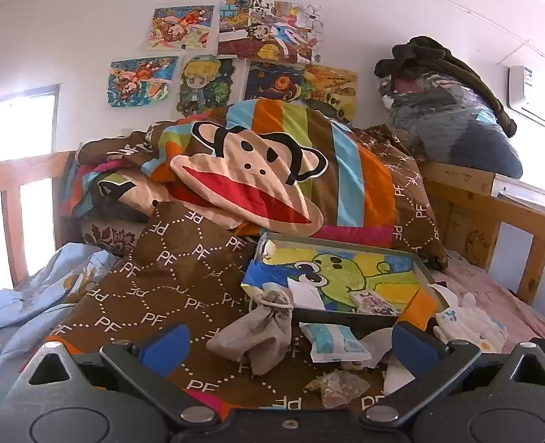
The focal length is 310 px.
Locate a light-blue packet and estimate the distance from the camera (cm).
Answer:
(335, 340), 35.3 cm

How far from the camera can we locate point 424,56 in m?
1.100

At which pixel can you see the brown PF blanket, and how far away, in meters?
(169, 295), 0.470 meters

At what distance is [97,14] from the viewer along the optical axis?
49.16 inches

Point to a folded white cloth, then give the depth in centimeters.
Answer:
(470, 328), 39.1 centimeters

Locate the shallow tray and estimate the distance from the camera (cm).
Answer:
[346, 315], 44.3 cm

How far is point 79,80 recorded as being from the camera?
1.334 m

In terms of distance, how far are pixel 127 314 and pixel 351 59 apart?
4.732 feet

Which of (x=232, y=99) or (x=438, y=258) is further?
(x=232, y=99)

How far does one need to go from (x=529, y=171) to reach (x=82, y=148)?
2.199m

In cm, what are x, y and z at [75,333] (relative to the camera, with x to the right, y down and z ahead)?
(-24.4, 13.0, 31.2)

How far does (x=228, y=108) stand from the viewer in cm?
94.6

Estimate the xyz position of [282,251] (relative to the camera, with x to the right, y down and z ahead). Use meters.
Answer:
(0.020, 0.064, 0.663)

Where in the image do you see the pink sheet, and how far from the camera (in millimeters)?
[496,295], 549 millimeters

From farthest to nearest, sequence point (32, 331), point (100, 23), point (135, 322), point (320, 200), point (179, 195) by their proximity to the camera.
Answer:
1. point (100, 23)
2. point (320, 200)
3. point (179, 195)
4. point (135, 322)
5. point (32, 331)

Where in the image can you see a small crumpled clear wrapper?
(339,385)

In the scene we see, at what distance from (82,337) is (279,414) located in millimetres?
361

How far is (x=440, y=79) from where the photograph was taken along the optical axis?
106.7 centimetres

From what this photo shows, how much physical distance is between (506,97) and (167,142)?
1.824m

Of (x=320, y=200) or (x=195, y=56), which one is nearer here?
(x=320, y=200)

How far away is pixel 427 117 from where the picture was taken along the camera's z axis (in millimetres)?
1079

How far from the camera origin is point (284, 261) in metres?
0.638

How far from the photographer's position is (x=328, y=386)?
0.306 m
